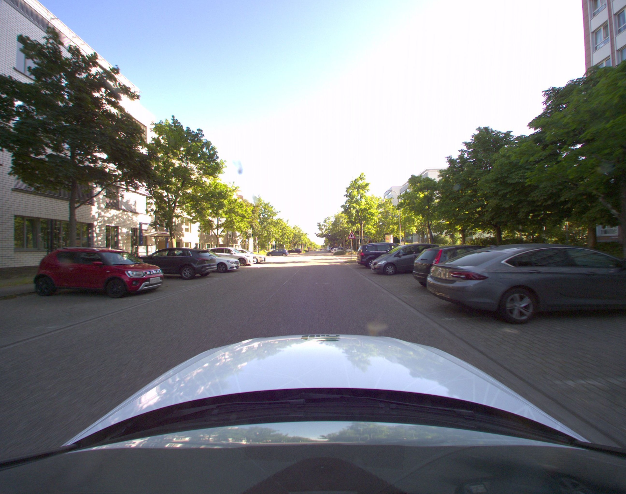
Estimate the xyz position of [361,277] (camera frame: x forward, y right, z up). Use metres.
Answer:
(11.84, 2.22, -1.59)

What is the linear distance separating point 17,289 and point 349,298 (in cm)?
1193

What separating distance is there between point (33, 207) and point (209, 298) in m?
16.3

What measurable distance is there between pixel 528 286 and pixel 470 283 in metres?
1.01

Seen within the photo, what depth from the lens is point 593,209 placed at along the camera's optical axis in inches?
378

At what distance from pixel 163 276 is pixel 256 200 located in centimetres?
3795

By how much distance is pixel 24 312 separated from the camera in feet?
19.6

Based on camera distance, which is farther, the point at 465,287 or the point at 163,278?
the point at 163,278

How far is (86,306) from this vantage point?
6568mm

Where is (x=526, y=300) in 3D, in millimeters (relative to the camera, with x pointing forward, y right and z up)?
(4392, 3915, -1016)

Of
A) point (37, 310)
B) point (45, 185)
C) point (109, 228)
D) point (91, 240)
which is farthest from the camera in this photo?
point (109, 228)

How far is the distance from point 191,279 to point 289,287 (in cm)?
592

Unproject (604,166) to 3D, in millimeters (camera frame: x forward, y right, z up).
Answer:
(8562, 10491, 2847)

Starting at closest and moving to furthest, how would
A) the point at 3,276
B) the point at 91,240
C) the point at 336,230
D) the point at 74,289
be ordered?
the point at 74,289, the point at 3,276, the point at 91,240, the point at 336,230

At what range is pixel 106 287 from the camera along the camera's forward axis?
7568mm

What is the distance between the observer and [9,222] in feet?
43.7

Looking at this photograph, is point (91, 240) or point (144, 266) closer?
point (144, 266)

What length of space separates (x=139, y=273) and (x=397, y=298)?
330 inches

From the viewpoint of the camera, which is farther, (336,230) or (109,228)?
(336,230)

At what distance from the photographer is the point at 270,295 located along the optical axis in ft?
24.9

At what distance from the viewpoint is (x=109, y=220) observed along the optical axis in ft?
64.2

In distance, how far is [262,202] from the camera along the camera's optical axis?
47300 mm

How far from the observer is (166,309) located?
617cm
